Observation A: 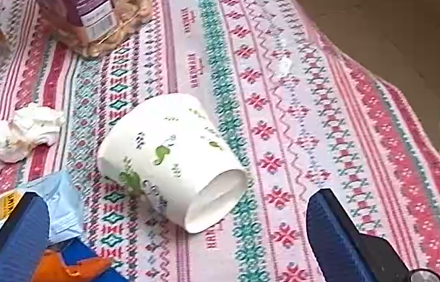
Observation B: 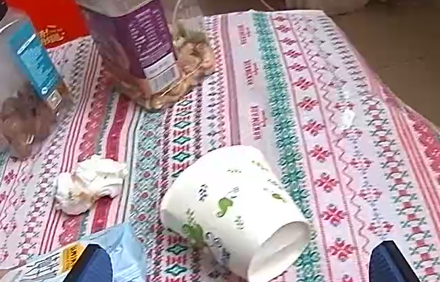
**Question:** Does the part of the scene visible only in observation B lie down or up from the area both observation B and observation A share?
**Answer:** up

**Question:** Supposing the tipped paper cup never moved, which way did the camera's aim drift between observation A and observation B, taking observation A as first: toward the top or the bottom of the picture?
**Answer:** the top

